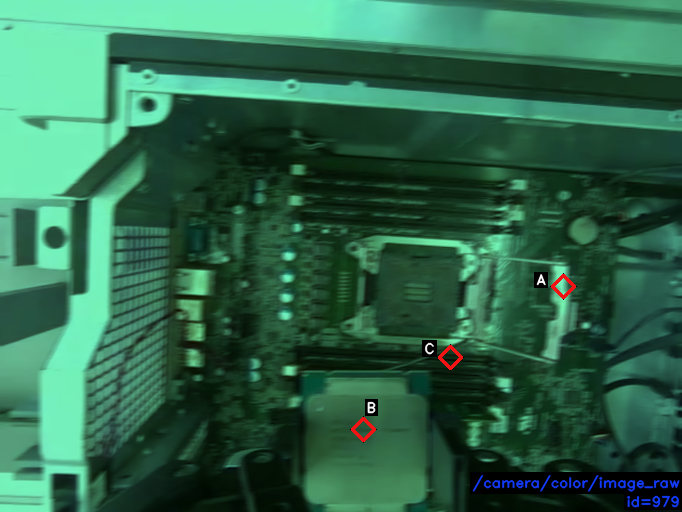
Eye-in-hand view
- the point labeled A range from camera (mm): 252
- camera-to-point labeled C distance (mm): 309
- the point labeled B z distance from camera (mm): 148
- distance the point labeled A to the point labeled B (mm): 168
